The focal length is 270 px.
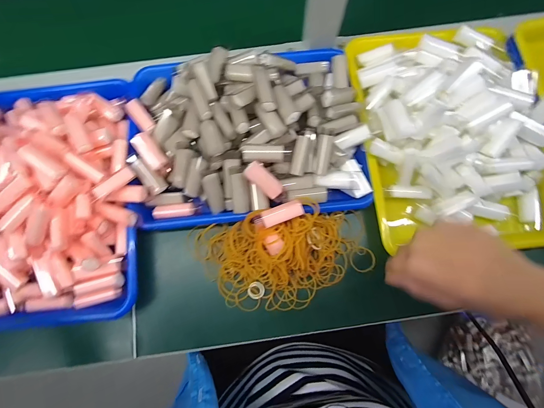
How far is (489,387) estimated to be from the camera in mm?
817

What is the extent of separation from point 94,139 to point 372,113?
0.37m

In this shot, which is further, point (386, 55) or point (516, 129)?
point (386, 55)

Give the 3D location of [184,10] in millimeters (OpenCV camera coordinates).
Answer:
(-331, -733, 1031)

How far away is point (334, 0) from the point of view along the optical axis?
34.6cm

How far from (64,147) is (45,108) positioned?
0.08 metres

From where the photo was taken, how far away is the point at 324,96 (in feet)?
1.17

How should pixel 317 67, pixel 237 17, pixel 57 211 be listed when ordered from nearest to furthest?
pixel 57 211
pixel 317 67
pixel 237 17

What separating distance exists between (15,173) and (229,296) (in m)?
0.30

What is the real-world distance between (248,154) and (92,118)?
0.24 meters

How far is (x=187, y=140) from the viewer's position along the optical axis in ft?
1.19

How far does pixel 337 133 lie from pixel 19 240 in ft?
1.37

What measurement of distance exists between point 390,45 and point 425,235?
0.981 ft

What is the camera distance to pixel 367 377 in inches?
16.25

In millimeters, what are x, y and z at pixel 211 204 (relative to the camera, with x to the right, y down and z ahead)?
(-79, 0, 356)

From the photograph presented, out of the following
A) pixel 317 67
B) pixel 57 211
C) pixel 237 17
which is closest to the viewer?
pixel 57 211

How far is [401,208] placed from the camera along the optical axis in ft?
1.25

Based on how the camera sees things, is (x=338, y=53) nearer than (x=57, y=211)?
No

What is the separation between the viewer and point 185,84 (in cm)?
35.9

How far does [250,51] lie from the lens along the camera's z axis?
0.39 meters

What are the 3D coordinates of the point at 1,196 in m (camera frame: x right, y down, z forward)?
(-0.318, -0.009, 0.320)

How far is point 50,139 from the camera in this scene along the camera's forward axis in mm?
346

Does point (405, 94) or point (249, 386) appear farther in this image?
point (249, 386)
